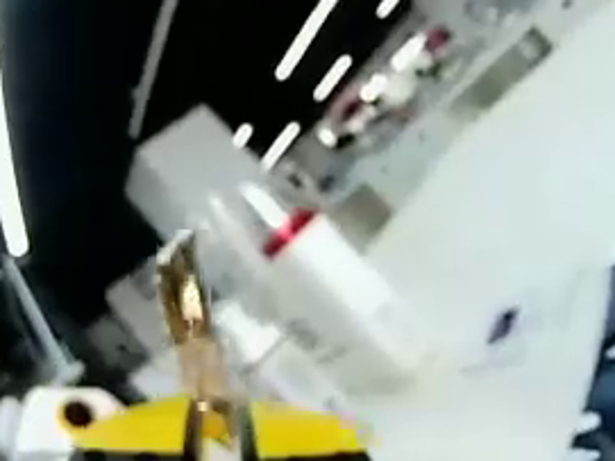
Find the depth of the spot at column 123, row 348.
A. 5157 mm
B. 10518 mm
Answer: A.
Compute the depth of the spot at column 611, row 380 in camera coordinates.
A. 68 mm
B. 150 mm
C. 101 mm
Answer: B.
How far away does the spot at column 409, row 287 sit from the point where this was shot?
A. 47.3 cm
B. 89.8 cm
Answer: A.
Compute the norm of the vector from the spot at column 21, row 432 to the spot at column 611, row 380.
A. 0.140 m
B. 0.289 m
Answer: B.
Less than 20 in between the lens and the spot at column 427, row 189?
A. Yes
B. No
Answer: B.
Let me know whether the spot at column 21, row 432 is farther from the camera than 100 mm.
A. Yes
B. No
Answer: A.
